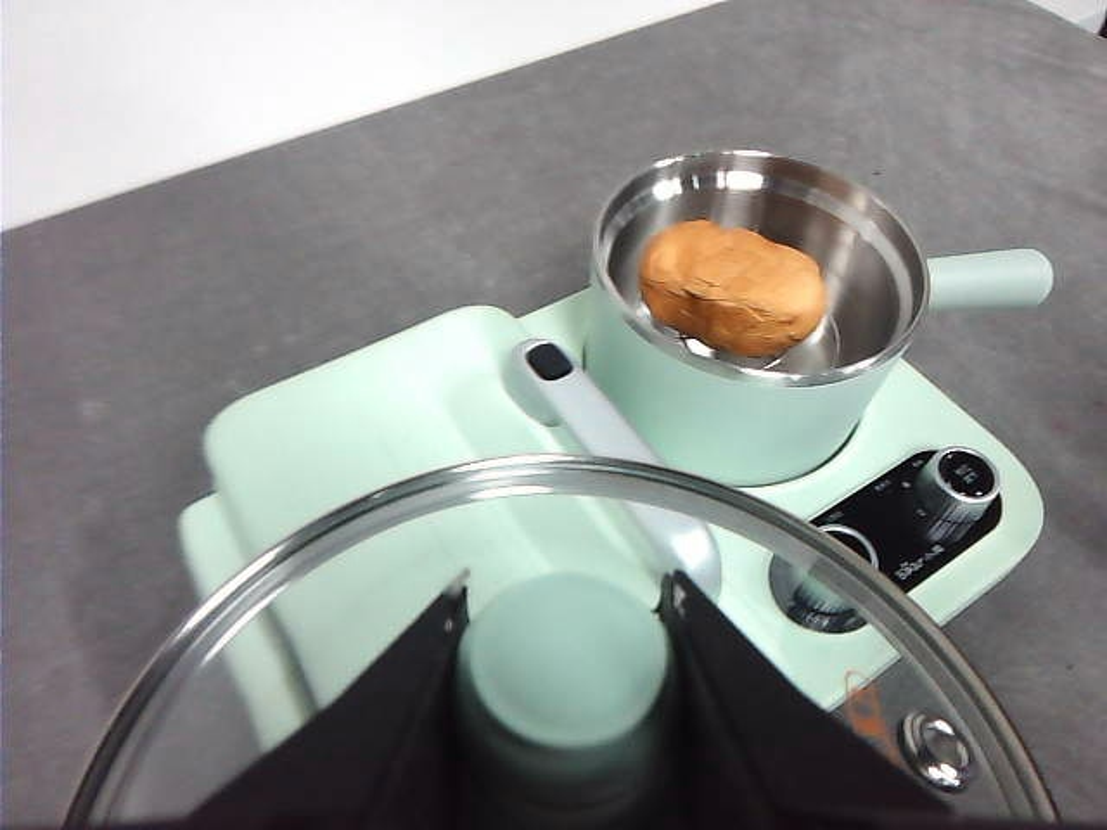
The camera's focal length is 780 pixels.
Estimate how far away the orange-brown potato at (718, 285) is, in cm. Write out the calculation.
True size ≈ 9.3 cm
Edges: (640, 259), (824, 321)
Size in pixels = √((824 - 640)² + (321 - 259)²) = 194 px
Distance = focal length · true size / size in pixels = 780 · 9.3 / 194 = 37.4 cm
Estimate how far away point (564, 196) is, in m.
0.613
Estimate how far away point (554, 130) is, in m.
0.665
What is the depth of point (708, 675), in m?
0.090
